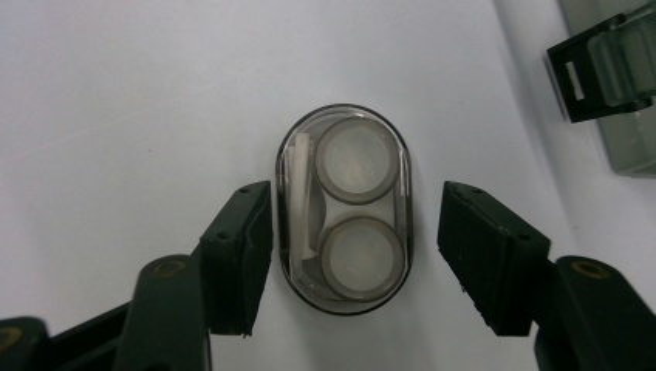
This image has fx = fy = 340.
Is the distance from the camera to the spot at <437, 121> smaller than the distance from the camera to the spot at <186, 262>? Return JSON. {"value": false}
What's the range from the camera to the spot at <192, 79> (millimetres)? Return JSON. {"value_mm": 115}
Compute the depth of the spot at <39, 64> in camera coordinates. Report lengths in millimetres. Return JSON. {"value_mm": 114}
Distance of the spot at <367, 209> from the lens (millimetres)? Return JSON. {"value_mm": 101}
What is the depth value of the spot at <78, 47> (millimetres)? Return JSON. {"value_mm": 114}
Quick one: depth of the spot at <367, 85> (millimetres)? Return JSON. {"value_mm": 116}
